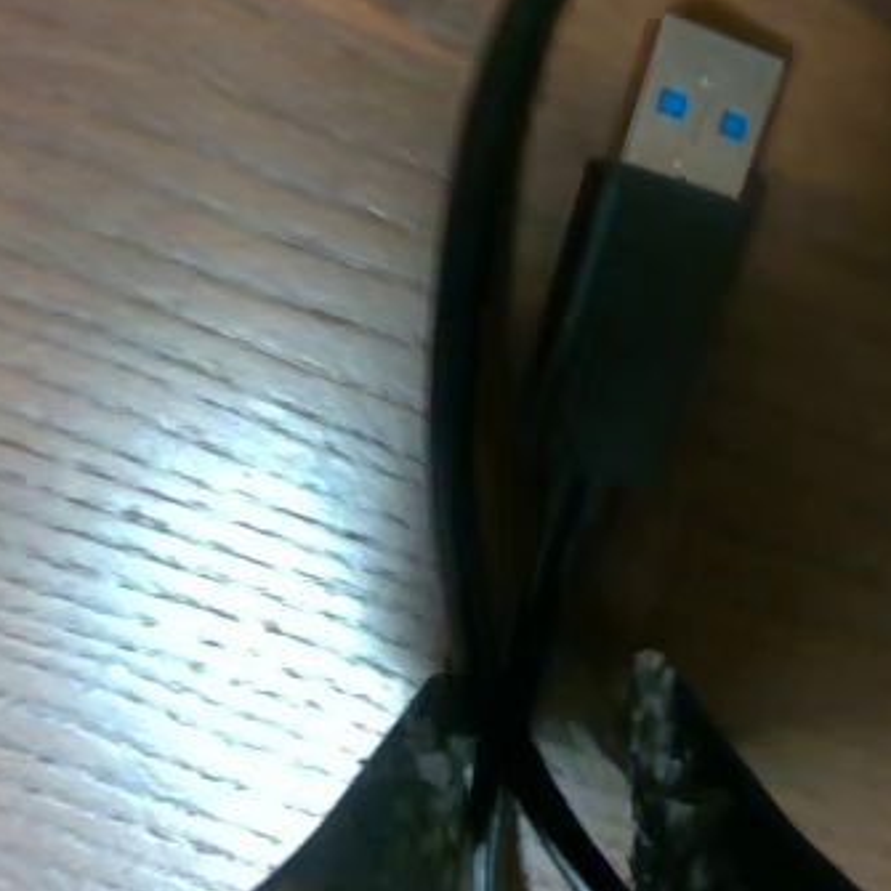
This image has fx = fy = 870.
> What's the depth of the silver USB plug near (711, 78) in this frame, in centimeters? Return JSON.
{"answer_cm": 7.6}
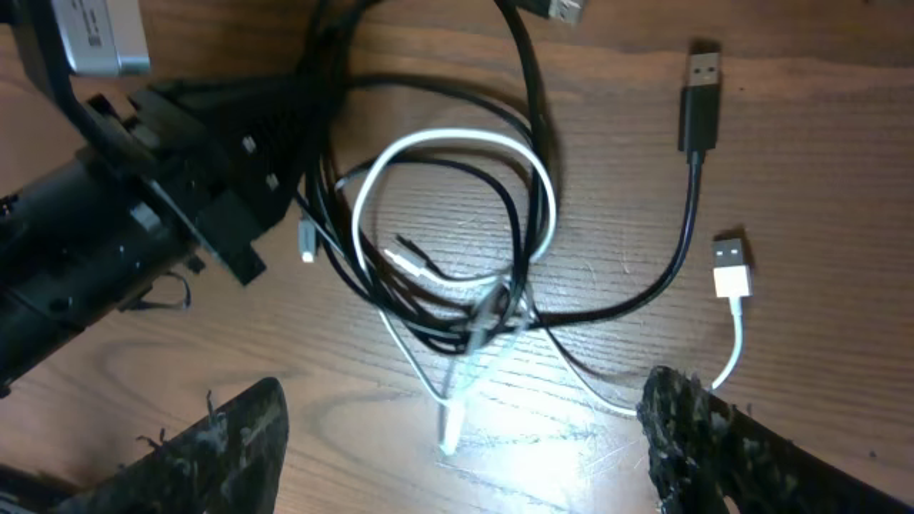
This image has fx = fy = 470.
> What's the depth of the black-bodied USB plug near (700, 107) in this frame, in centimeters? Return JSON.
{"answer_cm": 19.5}
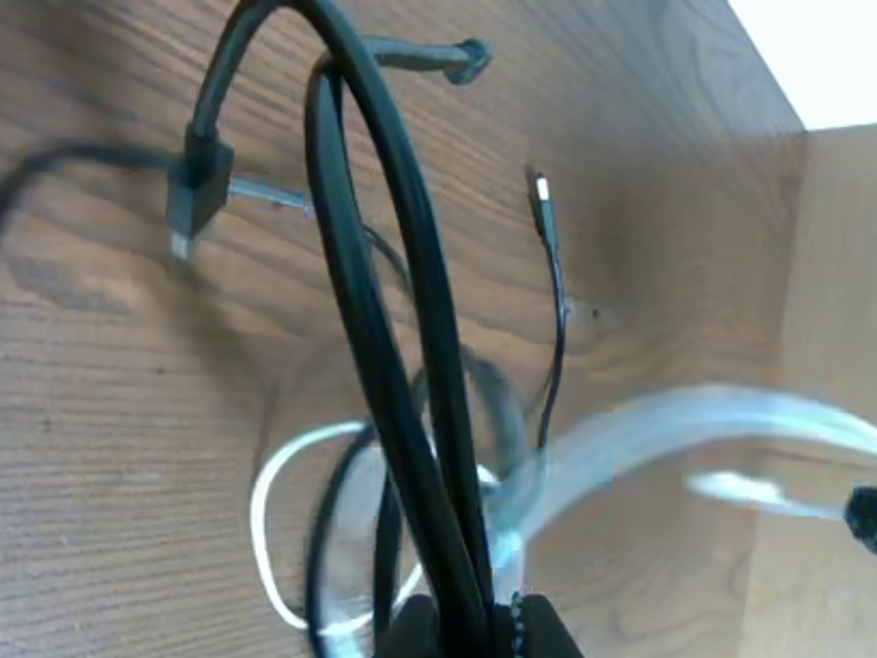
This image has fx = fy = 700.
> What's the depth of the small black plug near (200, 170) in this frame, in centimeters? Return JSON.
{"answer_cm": 24.0}
